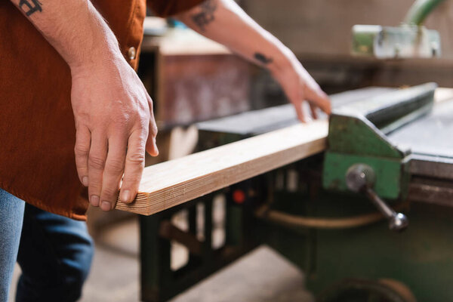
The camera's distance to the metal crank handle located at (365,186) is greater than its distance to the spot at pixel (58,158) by 0.31 m.
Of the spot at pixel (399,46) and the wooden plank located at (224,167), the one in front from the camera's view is the wooden plank located at (224,167).
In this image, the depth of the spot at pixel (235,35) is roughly 1.51 m.
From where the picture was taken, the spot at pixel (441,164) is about 1.36 m away.
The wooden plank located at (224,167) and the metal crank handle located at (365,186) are 0.35 m apart.
